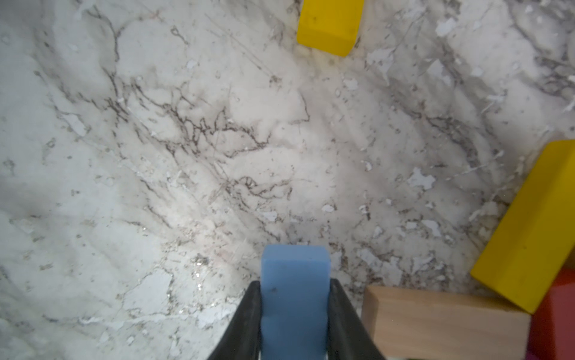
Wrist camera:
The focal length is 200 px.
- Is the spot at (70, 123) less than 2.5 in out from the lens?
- No.
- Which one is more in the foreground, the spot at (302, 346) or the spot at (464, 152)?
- The spot at (302, 346).
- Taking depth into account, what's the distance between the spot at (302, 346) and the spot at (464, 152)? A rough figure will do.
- 5 in.
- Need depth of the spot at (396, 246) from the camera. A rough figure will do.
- 5 in.
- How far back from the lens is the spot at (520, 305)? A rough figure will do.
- 4 in.
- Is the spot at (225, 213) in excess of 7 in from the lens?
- No.
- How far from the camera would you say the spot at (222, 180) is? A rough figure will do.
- 5 in.
